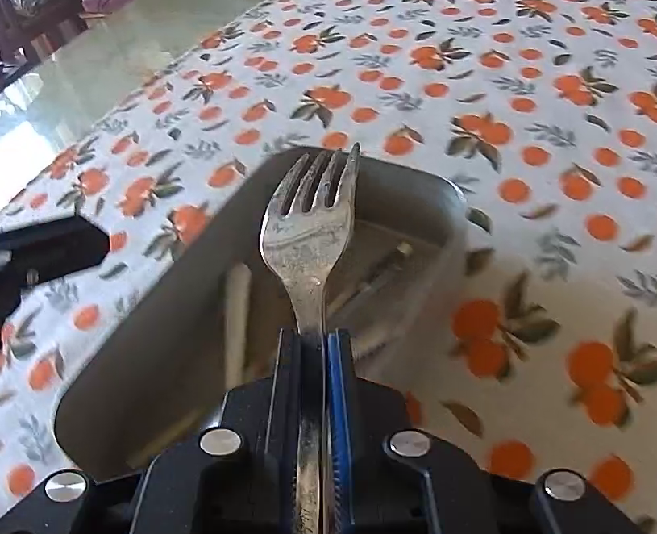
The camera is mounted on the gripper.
the metal fork @ (309,237) depth = 15 cm
distance from camera to the spot at (169,1) = 73 cm
nearest pick (the spot at (620,169), the spot at (139,324)) = The spot at (139,324)
the spot at (120,385) compared to the spot at (14,324), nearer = The spot at (120,385)
estimated depth of the spot at (411,196) = 26 cm
